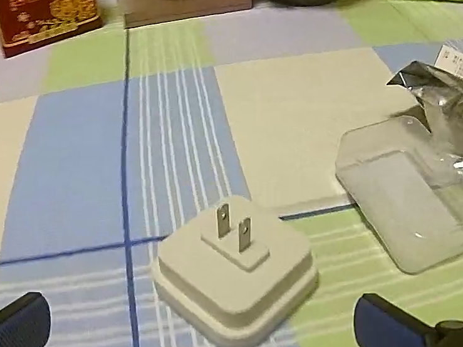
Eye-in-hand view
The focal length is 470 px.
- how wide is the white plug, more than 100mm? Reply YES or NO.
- NO
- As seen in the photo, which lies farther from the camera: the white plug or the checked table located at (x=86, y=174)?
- the checked table
